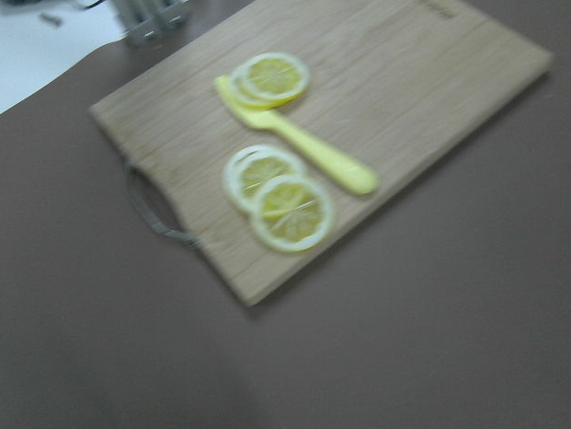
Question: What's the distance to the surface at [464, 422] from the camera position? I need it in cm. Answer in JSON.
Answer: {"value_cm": 25.9}

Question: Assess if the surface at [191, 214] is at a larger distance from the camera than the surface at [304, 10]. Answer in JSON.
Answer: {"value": false}

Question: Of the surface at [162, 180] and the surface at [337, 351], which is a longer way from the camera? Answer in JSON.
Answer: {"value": "surface at [162, 180]"}

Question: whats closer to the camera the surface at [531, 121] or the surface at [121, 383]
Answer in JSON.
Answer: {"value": "surface at [121, 383]"}

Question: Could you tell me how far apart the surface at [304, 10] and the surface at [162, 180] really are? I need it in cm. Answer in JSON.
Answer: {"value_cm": 22.6}

